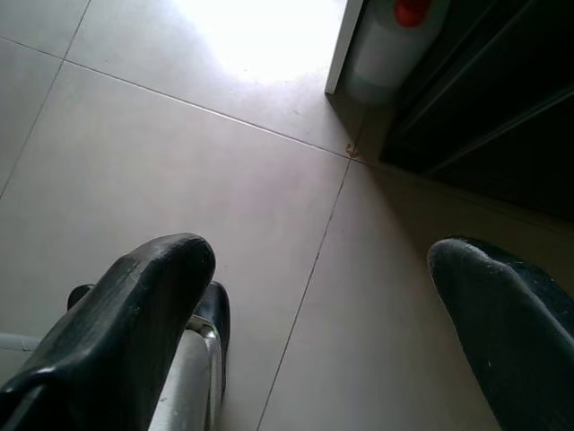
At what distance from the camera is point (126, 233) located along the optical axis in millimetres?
653

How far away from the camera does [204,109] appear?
2.234 feet

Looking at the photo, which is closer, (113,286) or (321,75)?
(113,286)

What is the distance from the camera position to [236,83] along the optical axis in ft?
2.25

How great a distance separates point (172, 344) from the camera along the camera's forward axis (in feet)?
0.26

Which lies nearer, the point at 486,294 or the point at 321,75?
the point at 486,294

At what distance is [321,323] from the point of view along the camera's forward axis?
2.097 ft

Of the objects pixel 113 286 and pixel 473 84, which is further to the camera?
pixel 473 84

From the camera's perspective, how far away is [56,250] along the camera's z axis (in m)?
0.65

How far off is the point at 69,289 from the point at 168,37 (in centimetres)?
50.4

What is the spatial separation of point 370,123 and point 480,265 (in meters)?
0.63

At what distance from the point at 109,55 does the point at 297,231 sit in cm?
49.5

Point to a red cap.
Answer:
[411,11]

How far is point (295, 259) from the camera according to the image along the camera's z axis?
2.138ft

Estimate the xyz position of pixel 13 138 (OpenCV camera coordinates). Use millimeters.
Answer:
(-515, -139, 676)

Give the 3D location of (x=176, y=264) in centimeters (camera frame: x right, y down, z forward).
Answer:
(-2.5, 1.2, 8.2)

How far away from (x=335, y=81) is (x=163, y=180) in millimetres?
357

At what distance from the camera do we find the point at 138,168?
668 millimetres
